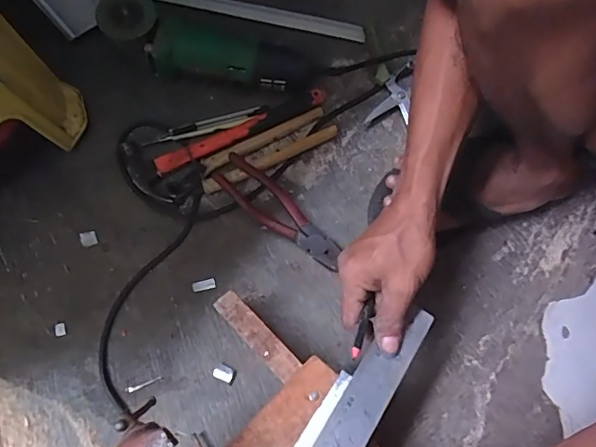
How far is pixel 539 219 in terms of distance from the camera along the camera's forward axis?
61.3 cm

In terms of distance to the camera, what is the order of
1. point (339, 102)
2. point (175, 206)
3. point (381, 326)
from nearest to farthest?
1. point (381, 326)
2. point (175, 206)
3. point (339, 102)

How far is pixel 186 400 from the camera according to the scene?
515mm

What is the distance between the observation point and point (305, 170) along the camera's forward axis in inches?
23.87

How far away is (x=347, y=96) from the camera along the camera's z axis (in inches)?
25.52

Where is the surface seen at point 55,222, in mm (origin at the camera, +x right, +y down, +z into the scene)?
(-294, -2, 563)

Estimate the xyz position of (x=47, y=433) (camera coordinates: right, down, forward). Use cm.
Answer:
(-26.4, 22.0, 49.5)

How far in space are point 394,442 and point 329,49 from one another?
19.55 inches

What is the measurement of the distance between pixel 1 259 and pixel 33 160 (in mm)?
128

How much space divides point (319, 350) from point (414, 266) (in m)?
0.183

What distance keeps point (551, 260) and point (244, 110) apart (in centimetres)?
42.4

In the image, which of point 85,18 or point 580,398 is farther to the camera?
point 85,18

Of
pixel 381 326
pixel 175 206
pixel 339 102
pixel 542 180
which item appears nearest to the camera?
pixel 381 326

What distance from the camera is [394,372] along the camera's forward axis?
0.425 m

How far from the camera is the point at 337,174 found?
1.997ft

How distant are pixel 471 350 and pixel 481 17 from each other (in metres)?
0.396

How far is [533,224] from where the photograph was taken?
61.1cm

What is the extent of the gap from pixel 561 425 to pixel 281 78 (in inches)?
19.83

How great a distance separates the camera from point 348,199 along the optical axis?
0.600 m

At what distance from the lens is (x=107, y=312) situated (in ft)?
1.776

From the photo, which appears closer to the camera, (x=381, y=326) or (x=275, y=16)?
(x=381, y=326)

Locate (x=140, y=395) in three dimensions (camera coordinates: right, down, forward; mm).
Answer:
(-171, 185, 512)
